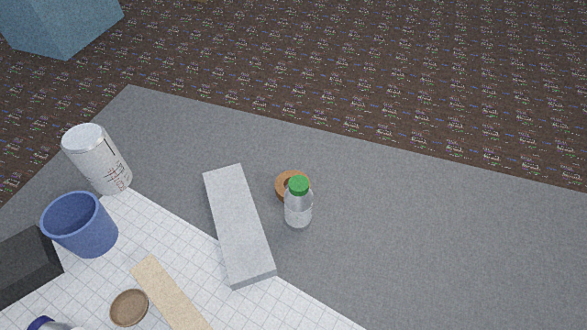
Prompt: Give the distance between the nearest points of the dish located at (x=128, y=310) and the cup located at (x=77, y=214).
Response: 0.08 m

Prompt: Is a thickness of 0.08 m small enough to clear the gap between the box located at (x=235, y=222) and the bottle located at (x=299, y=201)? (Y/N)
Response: N

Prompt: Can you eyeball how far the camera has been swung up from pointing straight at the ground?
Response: 39 deg

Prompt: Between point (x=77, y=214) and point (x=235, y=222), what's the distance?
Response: 0.25 m

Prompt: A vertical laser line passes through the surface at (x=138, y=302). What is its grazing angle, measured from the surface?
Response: 90 deg

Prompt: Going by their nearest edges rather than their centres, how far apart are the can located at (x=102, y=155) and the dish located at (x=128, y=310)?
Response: 0.19 m

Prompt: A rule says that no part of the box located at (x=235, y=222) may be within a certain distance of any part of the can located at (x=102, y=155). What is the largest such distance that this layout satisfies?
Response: 0.13 m

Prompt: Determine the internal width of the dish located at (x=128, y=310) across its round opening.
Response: 0.05 m

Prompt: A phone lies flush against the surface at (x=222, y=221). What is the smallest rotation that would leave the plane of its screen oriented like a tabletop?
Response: 0 deg

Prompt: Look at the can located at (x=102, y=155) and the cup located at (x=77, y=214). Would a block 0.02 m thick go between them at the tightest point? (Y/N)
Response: Y

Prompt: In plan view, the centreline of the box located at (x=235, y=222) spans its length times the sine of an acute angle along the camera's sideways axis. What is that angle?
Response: 20 deg

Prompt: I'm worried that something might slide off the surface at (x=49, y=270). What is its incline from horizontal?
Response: 90 deg

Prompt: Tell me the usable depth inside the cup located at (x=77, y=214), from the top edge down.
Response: 0.08 m

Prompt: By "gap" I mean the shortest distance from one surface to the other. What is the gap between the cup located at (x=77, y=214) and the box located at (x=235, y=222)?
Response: 0.15 m

